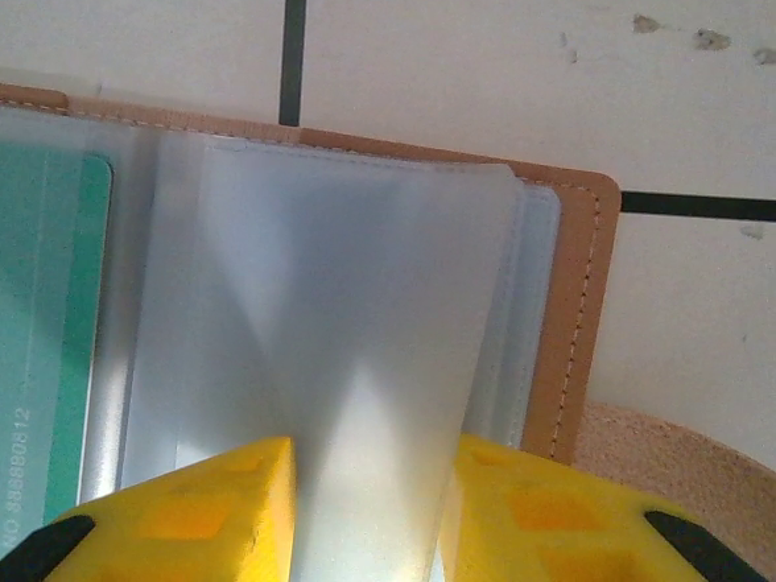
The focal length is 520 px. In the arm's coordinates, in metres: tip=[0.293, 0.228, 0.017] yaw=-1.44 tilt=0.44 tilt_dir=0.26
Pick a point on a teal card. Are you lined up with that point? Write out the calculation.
Teal card: at (17, 209)
Spot straight below the gripper: (364, 463)
Error right in the picture ≈ -0.060 m
Error up in the picture ≈ 0.046 m
Picture right, in the arm's axes = (cos(yaw), sin(yaw)) = (cos(-1.44), sin(-1.44)) = (0.130, -0.991)
Picture up, in the arm's axes = (-sin(yaw), cos(yaw)) = (0.991, 0.130)
Move = error right · picture right + error up · picture up = -0.060 · (0.130, -0.991) + 0.046 · (0.991, 0.130) = (0.038, 0.065) m
Target = tip + move = (0.293, 0.228) + (0.038, 0.065) = (0.331, 0.293) m
Length of the move = √(0.038² + 0.065²) = 0.075 m
Lined up (within 0.02 m)? 0.075 ≥ 0.02, so no
